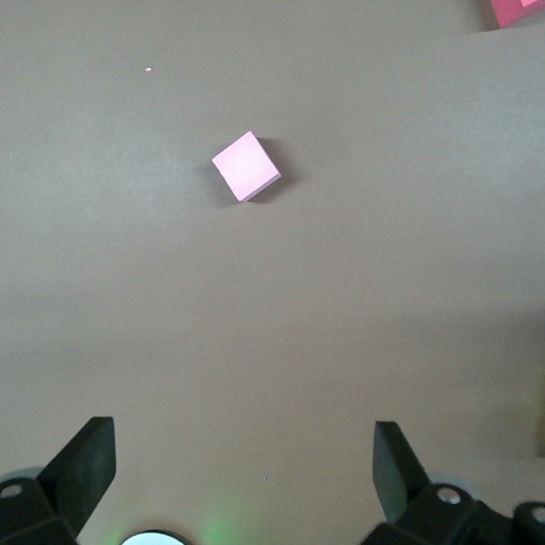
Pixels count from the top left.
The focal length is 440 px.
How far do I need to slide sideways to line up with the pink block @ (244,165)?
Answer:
2.4 centimetres left to line up with the pink block @ (244,165).
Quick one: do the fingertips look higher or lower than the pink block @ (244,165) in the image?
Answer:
In the image, the fingertips appear lower than the pink block @ (244,165).
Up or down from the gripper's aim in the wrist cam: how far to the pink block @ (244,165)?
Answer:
About 16.6 centimetres up.
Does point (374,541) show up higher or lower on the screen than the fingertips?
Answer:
Point (374,541) is lower in the photo.
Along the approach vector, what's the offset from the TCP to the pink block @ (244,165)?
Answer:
38.9 centimetres along the approach axis.
